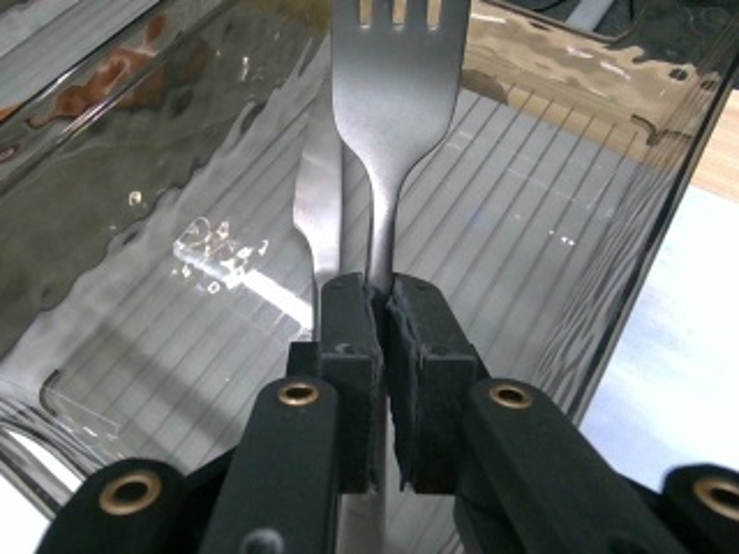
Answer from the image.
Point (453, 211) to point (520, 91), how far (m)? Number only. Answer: 0.08
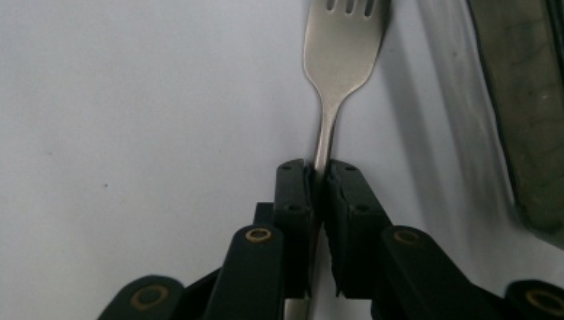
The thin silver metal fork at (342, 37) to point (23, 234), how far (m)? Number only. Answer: 0.13
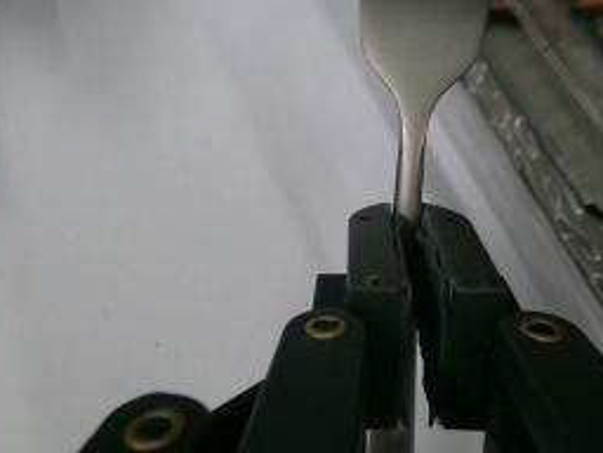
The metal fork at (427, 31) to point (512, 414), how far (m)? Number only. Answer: 0.06
